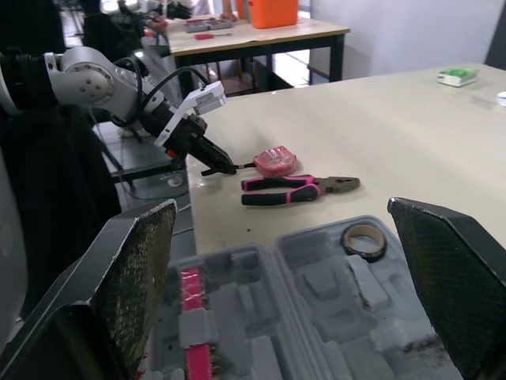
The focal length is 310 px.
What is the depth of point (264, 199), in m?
0.386
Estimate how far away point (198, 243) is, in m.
0.345
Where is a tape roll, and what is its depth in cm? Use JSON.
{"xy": [359, 229], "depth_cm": 32.1}
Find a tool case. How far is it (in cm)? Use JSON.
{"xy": [304, 310], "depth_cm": 25.3}
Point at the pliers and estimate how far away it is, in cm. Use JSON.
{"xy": [308, 186], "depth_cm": 38.8}
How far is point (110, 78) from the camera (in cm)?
36.9
